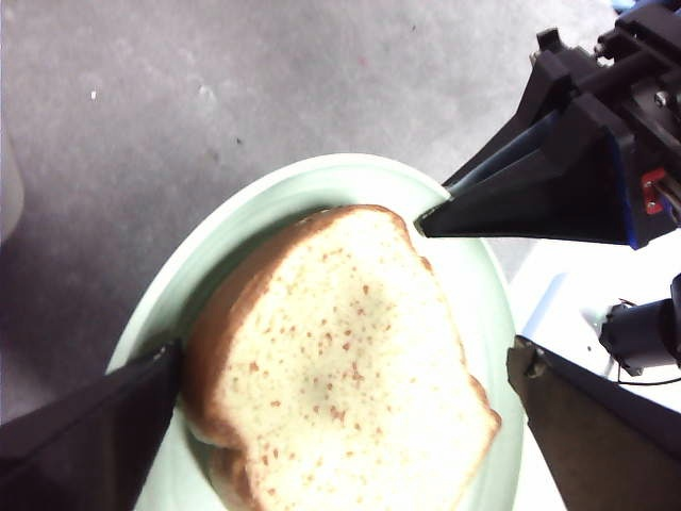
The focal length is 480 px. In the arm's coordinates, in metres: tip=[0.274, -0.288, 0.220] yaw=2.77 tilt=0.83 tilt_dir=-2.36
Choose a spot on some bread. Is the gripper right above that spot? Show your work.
Bread: at (335, 367)
Where the gripper would land: (348, 353)
Error right in the picture ≈ -0.007 m
Error up in the picture ≈ -0.005 m
Picture right, in the arm's axes = (cos(yaw), sin(yaw)) = (cos(2.77), sin(2.77)) = (-0.932, 0.363)
Picture up, in the arm's axes = (-sin(yaw), cos(yaw)) = (-0.363, -0.932)
Move = error right · picture right + error up · picture up = -0.007 · (-0.932, 0.363) + (-0.005) · (-0.363, -0.932) = (0.008, 0.002) m
New position = tip + move = (0.274, -0.288) + (0.008, 0.002) = (0.282, -0.286) m
Length of the move = √(0.008² + 0.002²) = 0.008 m
Lined up (within 0.02 m)? 0.008 < 0.02, so yes
